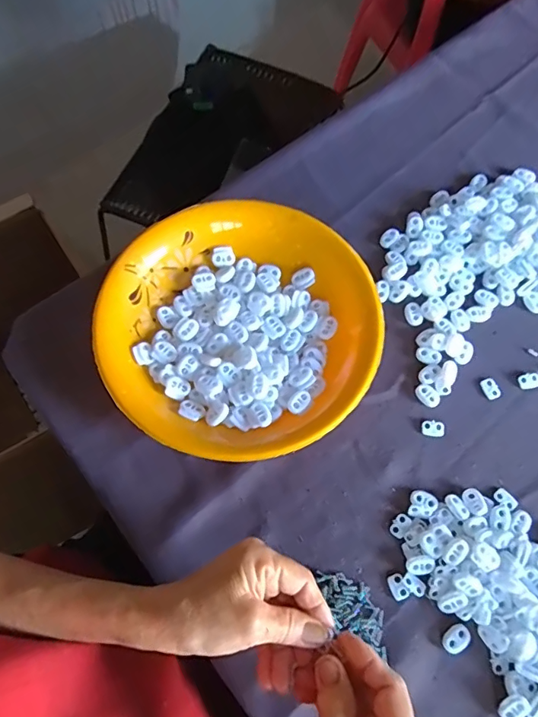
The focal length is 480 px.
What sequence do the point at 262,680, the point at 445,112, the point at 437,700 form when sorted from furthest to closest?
the point at 445,112, the point at 437,700, the point at 262,680

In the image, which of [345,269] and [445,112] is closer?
[345,269]

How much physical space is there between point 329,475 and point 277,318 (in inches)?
5.83

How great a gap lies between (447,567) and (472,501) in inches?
2.32

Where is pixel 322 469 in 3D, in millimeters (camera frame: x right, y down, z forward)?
(45, 97, 403)

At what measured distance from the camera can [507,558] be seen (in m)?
0.37

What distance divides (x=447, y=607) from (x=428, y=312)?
25.6 centimetres

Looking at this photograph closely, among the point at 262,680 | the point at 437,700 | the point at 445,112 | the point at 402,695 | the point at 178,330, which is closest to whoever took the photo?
the point at 402,695

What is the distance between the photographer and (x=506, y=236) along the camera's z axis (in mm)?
483

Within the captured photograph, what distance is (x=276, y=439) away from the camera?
384 millimetres

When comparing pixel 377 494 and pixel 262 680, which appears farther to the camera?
pixel 377 494

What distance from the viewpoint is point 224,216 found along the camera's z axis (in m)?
0.47

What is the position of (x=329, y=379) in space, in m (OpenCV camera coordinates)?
(0.051, 0.020, 0.413)

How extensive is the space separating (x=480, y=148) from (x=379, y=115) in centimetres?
11.7

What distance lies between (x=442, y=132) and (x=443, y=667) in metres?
0.53

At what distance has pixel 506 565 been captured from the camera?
36.3 centimetres

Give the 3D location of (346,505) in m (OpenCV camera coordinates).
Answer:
(0.064, 0.124, 0.391)

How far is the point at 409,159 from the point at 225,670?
0.52m

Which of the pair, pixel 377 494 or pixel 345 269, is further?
pixel 345 269

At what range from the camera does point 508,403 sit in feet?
1.41

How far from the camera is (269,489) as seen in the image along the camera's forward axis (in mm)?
394

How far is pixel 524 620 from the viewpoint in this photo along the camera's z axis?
344 mm

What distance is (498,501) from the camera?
393 mm
